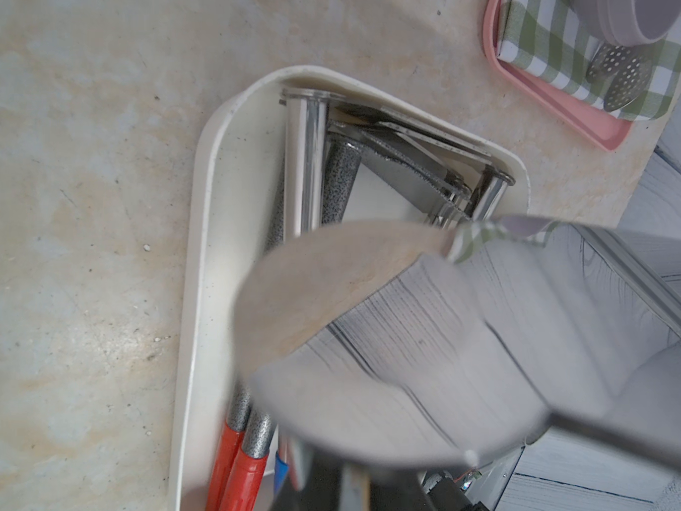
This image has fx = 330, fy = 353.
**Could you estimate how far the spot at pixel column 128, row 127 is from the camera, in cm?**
approx. 19.1 cm

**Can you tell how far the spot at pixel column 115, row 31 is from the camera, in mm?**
approx. 177 mm

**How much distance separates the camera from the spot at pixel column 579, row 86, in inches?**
approx. 14.2 in

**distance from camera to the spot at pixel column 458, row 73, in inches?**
approx. 11.6 in

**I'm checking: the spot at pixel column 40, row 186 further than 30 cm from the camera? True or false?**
false

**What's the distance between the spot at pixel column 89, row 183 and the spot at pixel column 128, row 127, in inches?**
approx. 1.5 in

